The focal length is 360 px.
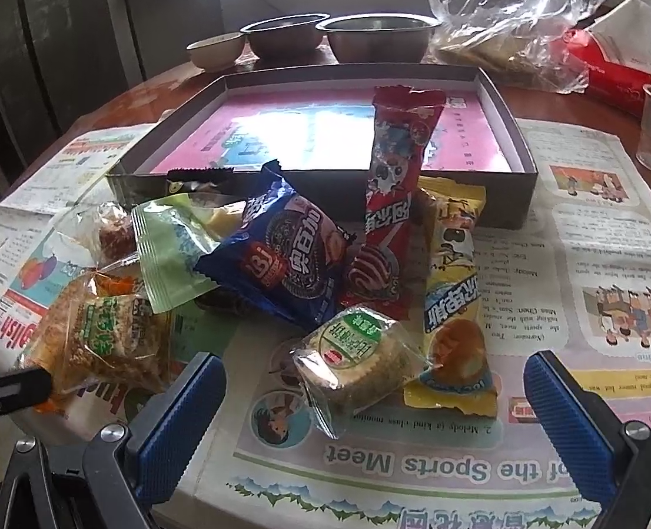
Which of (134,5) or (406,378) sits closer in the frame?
(406,378)

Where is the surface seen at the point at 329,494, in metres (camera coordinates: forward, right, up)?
(0.118, -0.001, -0.088)

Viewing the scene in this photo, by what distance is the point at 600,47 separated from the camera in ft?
1.021

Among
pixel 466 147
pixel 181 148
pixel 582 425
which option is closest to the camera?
pixel 582 425

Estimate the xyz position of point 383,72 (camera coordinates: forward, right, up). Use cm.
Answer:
(35.2, 5.8, 21.0)

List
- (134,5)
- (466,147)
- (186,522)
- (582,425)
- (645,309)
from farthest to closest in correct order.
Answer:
(134,5), (466,147), (645,309), (186,522), (582,425)

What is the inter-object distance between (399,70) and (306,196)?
0.233 meters

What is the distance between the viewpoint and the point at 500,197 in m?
0.187

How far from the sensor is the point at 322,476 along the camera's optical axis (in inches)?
4.89

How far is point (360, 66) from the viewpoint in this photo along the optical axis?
35.4 cm

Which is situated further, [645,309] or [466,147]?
[466,147]

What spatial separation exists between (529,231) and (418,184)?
0.087 meters

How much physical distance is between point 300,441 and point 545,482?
10.0 centimetres

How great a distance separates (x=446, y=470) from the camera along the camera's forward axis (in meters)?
0.117

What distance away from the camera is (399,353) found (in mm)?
130

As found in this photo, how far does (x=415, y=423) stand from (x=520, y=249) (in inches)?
4.73

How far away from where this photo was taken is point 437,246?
15.2 cm

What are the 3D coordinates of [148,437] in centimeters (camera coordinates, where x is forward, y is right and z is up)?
(7.0, -4.2, -4.0)

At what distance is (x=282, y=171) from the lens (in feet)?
0.655

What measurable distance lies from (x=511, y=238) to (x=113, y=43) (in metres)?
1.114

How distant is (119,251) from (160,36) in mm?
1101

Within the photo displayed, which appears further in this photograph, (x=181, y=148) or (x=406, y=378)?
(x=181, y=148)

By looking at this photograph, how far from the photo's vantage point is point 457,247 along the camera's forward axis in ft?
0.481
